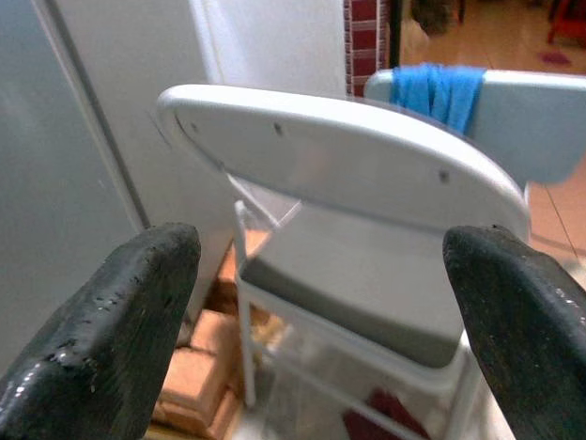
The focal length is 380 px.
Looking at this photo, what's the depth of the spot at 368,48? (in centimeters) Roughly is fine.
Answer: 69
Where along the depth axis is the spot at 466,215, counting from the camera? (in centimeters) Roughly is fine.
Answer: 28
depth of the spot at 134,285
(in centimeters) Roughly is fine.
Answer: 7
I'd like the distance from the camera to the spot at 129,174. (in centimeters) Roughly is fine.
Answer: 59
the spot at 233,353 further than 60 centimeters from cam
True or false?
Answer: true
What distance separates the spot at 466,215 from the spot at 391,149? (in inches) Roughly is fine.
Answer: 3
